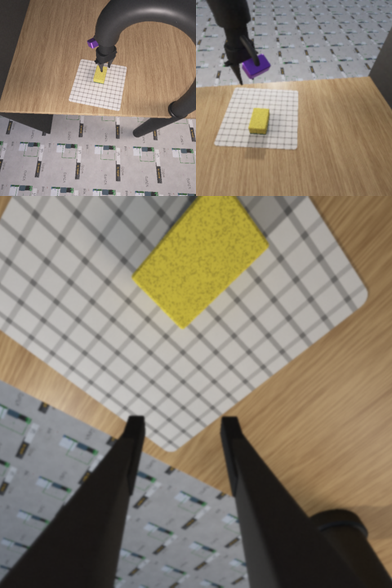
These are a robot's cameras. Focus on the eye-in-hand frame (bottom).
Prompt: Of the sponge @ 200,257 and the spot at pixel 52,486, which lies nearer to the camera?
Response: The sponge @ 200,257, by the look of it.

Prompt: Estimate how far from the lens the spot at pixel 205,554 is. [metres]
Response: 1.912 metres from the camera.

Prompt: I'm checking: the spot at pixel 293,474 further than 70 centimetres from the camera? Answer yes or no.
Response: no

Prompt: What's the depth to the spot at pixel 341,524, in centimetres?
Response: Estimated at 36.6 centimetres.

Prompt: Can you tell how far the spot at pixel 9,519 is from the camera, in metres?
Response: I'd estimate 1.651 metres.

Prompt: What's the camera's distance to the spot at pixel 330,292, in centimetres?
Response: Depth: 23.3 centimetres.

